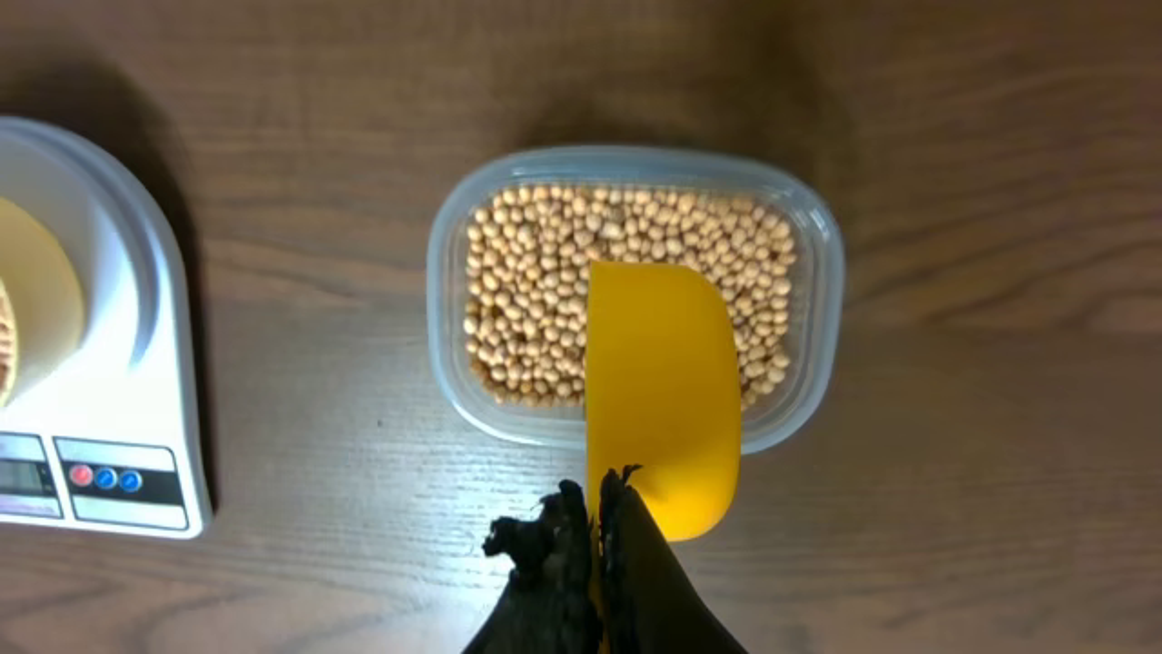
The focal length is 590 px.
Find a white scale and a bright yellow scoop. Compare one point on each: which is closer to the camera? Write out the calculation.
White scale: at (102, 473), depth ≈ 32.2 cm
Bright yellow scoop: at (663, 415), depth ≈ 11.7 cm
Comparison: 11.7 < 32.2
Closer to the camera: bright yellow scoop
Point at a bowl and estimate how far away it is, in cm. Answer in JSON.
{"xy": [590, 164], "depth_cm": 22.8}
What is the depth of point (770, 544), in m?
0.329
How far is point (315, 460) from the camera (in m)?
0.334
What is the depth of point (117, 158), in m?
0.302
